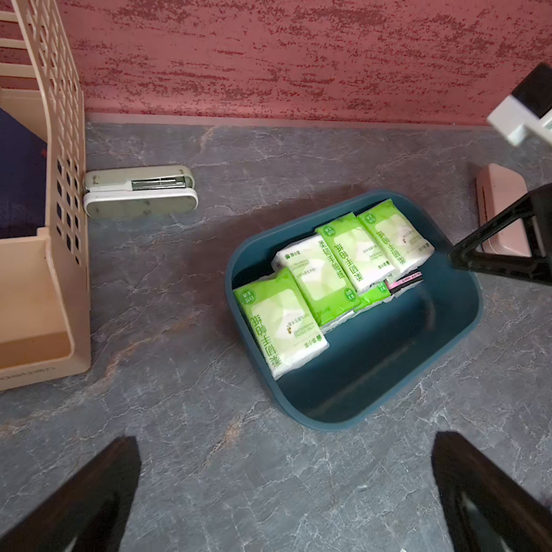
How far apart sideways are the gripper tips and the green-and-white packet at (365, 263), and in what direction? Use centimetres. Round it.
Lining my fingers up with the green-and-white packet at (365, 263) takes a sideways move of 8 cm right.

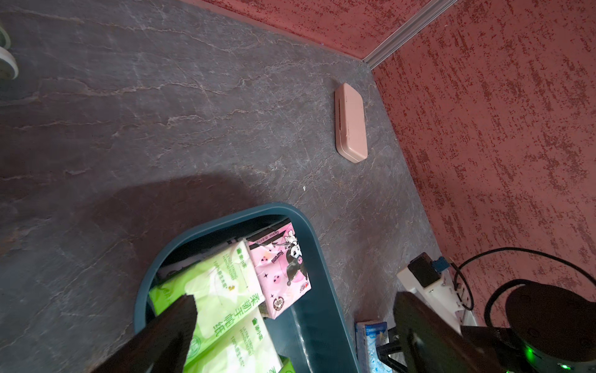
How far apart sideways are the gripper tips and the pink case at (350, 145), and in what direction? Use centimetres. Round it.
Lining my fingers up with the pink case at (350, 145) takes a sideways move of 11 cm right.

